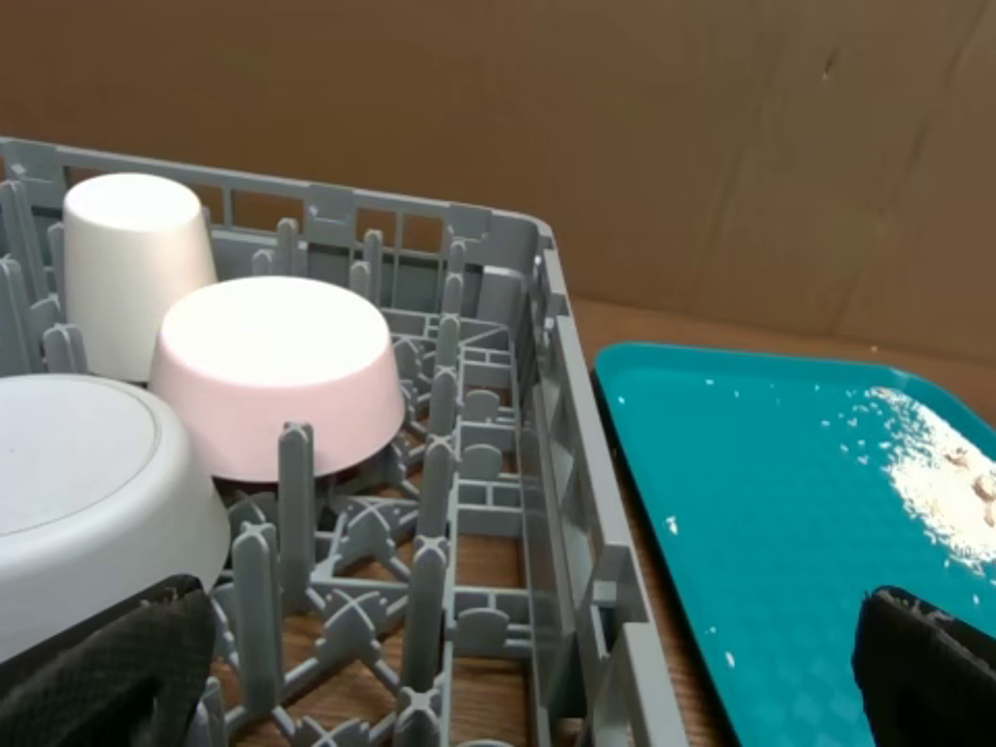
When the gripper slides sideways to push the white cup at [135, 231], which side of the gripper trails, left or right, from the camera's view?
A: right
B: left
A
Which direction, left or right, would you tug the white cup to get it nearer the middle of the image?
A: right
B: left
A
With x increasing rightward, is the step dx from the bowl at [274, 360] to the image centre positive?
A: yes
B: no
A
